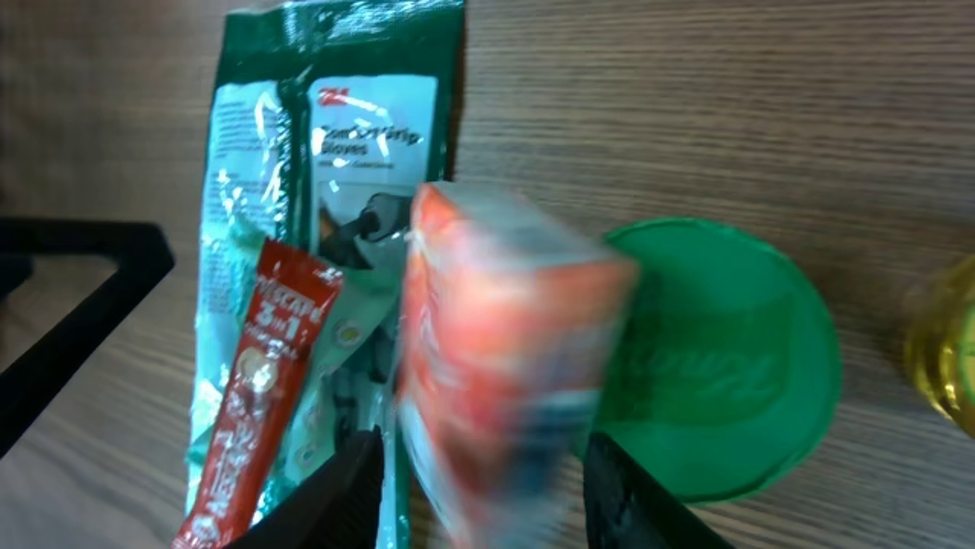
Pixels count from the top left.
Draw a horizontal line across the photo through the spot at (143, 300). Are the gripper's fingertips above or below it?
In the photo, the gripper's fingertips are below the spot at (143, 300).
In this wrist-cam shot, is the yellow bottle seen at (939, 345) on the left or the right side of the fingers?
Pretty sure it's right.
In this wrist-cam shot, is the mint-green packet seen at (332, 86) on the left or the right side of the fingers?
Pretty sure it's left.
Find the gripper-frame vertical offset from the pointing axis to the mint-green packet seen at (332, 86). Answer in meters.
It's 0.056 m up.
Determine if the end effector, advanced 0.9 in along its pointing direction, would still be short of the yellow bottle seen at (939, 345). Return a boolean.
True
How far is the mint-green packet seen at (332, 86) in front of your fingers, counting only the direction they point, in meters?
0.165 m or so.
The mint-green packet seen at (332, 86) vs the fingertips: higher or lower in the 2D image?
The mint-green packet seen at (332, 86) is higher in the 2D image.
